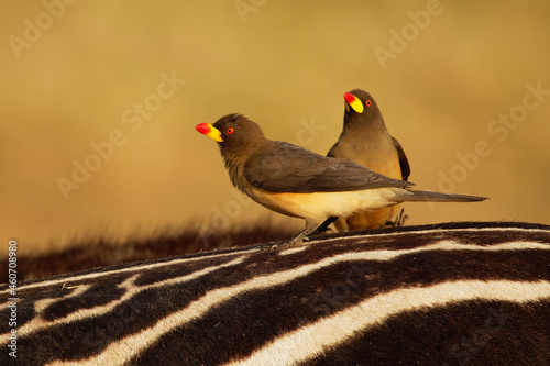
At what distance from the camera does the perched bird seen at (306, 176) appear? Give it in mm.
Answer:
The camera is 621 mm from the perched bird seen at (306, 176).
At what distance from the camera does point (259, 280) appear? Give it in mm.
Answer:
The camera is 510 mm from point (259, 280).
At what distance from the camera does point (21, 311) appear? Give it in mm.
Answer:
The camera is 514 mm from point (21, 311).
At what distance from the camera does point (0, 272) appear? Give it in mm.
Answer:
The camera is 654 mm from point (0, 272).
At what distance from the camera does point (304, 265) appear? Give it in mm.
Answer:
The camera is 518 mm from point (304, 265).
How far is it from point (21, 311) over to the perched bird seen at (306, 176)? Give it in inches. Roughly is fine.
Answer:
I get 8 in.
